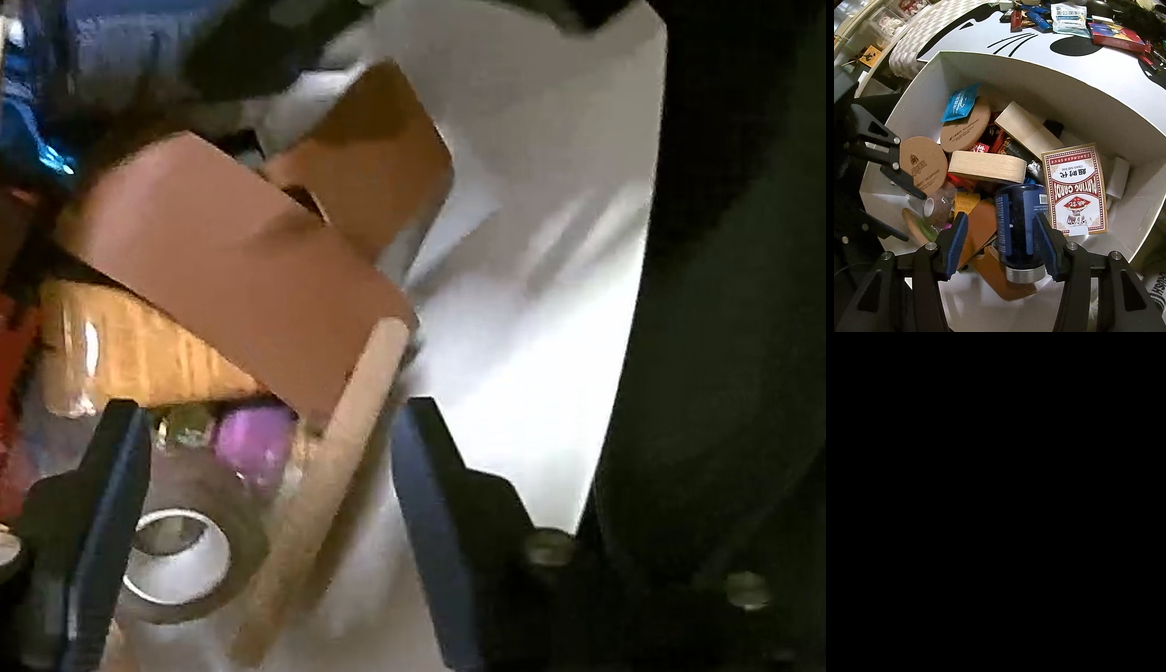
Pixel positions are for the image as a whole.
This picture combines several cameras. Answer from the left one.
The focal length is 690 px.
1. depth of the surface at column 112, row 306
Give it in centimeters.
The surface at column 112, row 306 has a depth from the camera of 17.7 cm.
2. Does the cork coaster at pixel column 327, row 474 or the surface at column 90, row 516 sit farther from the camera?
Of the cork coaster at pixel column 327, row 474 and the surface at column 90, row 516, the one farther from the camera is the cork coaster at pixel column 327, row 474.
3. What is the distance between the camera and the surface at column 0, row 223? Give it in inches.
The surface at column 0, row 223 has a depth from the camera of 6.3 in.
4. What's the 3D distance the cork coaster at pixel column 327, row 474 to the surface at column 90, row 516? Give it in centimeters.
The Euclidean distance from the cork coaster at pixel column 327, row 474 to the surface at column 90, row 516 measures 9.8 cm.
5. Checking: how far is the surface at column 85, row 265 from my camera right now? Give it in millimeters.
The surface at column 85, row 265 sits 178 mm from the camera.
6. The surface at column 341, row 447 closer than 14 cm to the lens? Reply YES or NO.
NO
